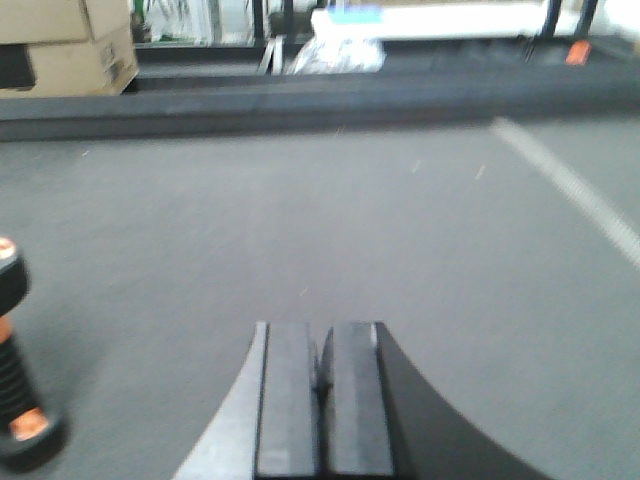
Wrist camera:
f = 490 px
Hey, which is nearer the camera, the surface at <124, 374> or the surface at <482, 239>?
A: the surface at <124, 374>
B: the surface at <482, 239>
A: the surface at <124, 374>
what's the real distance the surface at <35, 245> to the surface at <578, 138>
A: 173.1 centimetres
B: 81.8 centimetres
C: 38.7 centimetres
B: 81.8 centimetres
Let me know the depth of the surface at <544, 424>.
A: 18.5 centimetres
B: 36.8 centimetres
B: 36.8 centimetres
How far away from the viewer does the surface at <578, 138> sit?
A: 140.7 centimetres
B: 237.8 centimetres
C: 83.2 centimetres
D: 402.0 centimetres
C: 83.2 centimetres
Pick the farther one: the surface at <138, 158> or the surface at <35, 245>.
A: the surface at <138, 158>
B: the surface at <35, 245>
A: the surface at <138, 158>
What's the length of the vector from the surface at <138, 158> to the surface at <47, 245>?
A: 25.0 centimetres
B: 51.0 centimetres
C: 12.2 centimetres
A: 25.0 centimetres
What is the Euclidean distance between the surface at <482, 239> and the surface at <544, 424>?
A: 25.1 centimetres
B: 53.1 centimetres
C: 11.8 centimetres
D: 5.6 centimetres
A: 25.1 centimetres
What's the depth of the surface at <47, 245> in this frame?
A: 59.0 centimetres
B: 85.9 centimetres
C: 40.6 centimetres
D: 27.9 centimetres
A: 59.0 centimetres
